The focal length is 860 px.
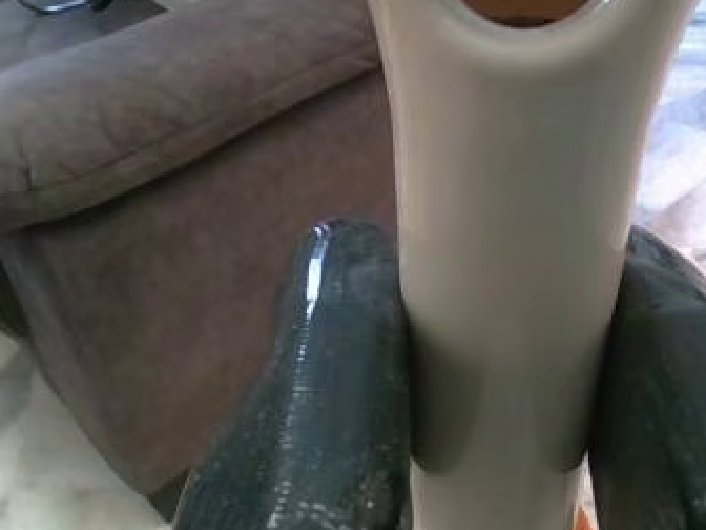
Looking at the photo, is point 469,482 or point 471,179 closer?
point 471,179

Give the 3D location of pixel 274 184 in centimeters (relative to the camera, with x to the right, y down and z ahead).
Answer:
(-7.6, -8.0, 84.7)

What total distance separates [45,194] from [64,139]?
4.6cm

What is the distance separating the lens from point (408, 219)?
75 millimetres

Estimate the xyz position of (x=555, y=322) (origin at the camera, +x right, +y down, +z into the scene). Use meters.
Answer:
(0.018, 0.005, 0.074)

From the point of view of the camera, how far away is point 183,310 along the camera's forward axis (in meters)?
0.84

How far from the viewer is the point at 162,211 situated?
78.7 centimetres

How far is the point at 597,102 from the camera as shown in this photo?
0.06 metres

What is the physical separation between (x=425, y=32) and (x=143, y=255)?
756 millimetres

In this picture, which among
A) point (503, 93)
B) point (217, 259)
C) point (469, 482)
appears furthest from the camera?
point (217, 259)

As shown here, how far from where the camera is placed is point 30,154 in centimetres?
70.0

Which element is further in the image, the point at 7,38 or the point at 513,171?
the point at 7,38

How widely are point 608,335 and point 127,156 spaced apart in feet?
2.27

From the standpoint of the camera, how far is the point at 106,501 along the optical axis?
1.07 metres

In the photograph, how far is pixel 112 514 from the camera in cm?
105.5

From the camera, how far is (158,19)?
84.5 cm

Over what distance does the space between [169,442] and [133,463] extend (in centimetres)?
4.1

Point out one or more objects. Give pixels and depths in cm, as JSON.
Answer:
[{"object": "cream broom handle", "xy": [511, 144], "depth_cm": 6.3}]
